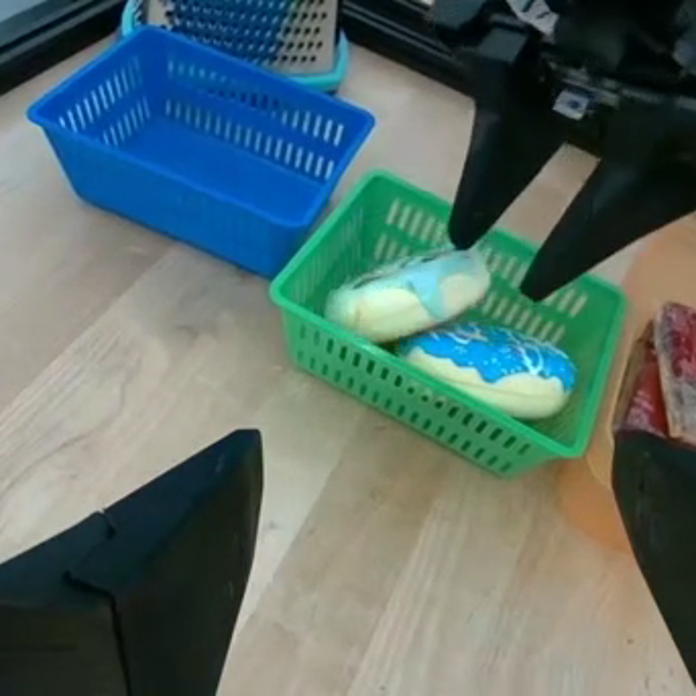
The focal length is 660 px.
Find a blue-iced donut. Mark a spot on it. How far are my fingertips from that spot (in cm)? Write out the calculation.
Where the fingertips would meet: at (437, 451), depth ≈ 11.0 cm
Blue-iced donut: at (487, 367), depth ≈ 28.5 cm
Ahead = object depth - fingertip depth = 28.5 - 11.0 = 17.5 cm
Right of the fingertips ≈ 3.8 cm
Down from the fingertips ≈ -0.6 cm
Straight-line distance = √(ahead² + right² + down²) = √(17.5² + 3.8² + (-0.6)²) = 17.9 cm
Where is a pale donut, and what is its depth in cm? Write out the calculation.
Pixel: (408, 296)
Edges: (335, 321), (487, 270)
Size in pixels = √((487 - 335)² + (321 - 270)²) = 160 px
Actual size ≈ 7.5 cm
Distance from the camera = focal length × actual size / size in pixels = 660 × 7.5 / 160 = 30.9 cm
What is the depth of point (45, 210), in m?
0.361
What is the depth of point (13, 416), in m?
0.289
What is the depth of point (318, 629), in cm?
26.4
